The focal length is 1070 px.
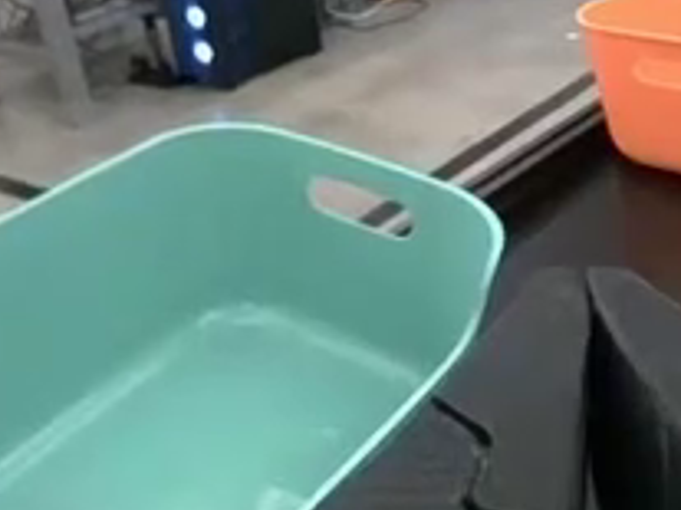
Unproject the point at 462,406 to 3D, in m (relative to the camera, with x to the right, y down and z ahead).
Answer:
(0.009, 0.010, 0.075)

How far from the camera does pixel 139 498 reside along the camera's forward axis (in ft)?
1.222

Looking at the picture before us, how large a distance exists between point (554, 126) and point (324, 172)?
219 millimetres

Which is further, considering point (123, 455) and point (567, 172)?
point (567, 172)

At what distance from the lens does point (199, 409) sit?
15.81 inches

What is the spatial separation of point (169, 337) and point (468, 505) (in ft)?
1.201

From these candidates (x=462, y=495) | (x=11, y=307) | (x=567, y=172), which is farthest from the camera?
(x=567, y=172)

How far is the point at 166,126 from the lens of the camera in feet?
10.622

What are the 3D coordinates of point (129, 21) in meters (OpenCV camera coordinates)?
(-0.700, -0.792, 3.649)

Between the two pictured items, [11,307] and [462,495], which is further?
[11,307]

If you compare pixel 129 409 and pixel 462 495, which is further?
pixel 129 409

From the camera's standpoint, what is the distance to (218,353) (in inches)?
16.57

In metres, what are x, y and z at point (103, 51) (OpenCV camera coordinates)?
(-0.863, -0.761, 4.027)

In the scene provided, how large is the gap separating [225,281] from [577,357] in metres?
0.348

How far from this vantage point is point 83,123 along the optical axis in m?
3.407

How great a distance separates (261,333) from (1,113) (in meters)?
3.419

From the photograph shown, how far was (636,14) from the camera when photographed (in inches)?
22.26

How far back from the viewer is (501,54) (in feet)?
10.908

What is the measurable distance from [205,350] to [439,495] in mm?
362

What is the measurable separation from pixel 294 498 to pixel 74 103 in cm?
320.1

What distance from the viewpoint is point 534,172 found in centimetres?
53.9

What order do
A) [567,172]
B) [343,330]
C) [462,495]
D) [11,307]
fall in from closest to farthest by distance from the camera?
1. [462,495]
2. [11,307]
3. [343,330]
4. [567,172]

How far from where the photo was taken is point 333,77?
3411 mm
